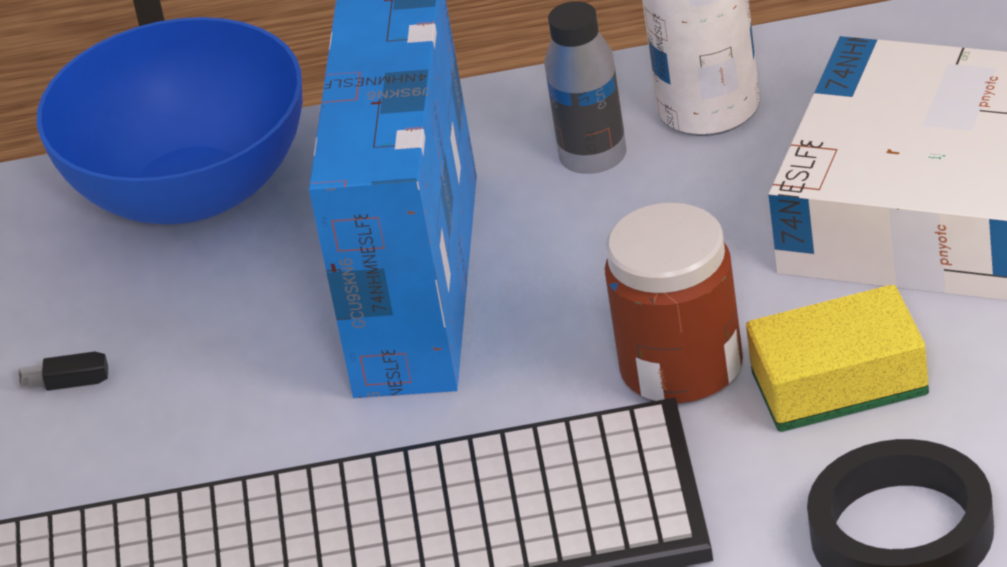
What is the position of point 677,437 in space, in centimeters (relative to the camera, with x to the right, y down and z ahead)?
(10.0, 8.9, 217.9)

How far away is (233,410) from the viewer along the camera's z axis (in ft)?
7.45

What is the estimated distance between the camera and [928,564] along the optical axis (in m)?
2.06

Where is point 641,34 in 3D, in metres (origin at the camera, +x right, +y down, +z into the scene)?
(0.148, -0.266, 4.056)

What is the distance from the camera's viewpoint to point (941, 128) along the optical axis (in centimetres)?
228.7

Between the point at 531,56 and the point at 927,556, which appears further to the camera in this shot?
the point at 531,56

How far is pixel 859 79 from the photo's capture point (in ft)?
7.66

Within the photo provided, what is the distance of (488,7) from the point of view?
13.558ft

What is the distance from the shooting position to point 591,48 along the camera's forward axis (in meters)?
2.35

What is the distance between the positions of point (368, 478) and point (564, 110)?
0.31 meters

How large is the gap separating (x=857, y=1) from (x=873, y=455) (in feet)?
6.46

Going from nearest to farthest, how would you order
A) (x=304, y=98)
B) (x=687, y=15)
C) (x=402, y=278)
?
(x=402, y=278) → (x=687, y=15) → (x=304, y=98)

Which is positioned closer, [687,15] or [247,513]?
[247,513]

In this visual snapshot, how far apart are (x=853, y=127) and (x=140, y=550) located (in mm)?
505

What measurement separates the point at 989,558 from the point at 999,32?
1.602ft

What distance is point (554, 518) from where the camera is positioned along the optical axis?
2.14m

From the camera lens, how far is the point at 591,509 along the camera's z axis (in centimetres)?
213.8

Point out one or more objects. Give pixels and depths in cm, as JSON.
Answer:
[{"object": "jar", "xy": [672, 303], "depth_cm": 216.7}, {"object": "plug", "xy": [66, 371], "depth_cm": 229.9}]
